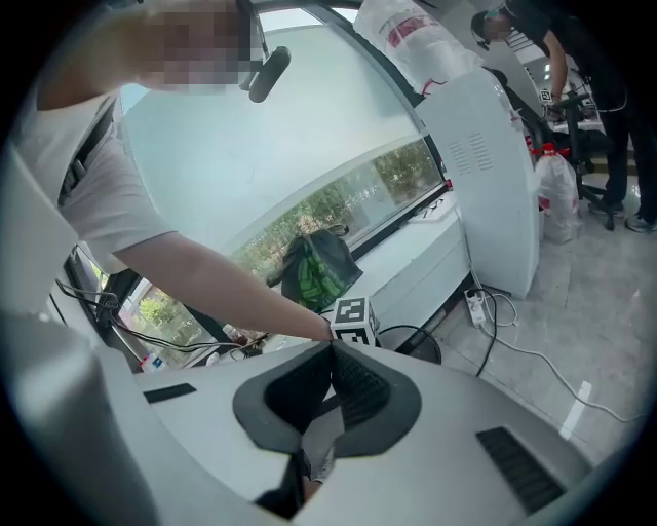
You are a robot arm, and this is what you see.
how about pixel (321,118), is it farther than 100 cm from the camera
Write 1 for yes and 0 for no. 0
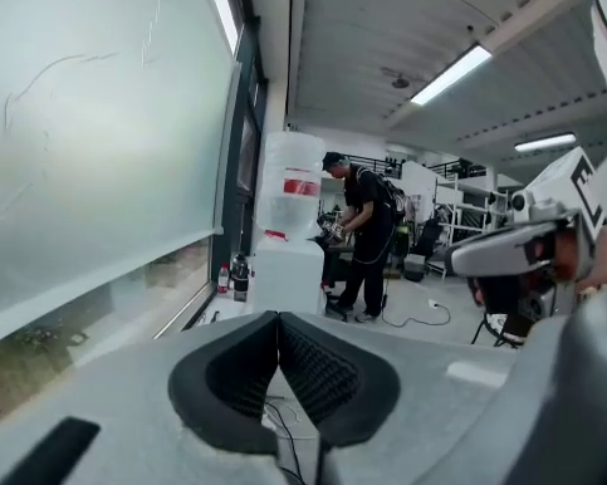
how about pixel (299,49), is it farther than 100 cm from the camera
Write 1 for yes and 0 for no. 1
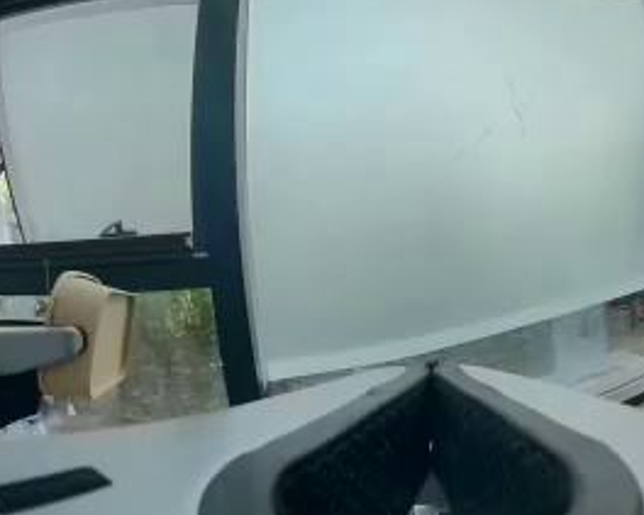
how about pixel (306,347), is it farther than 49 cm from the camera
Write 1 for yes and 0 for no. 1
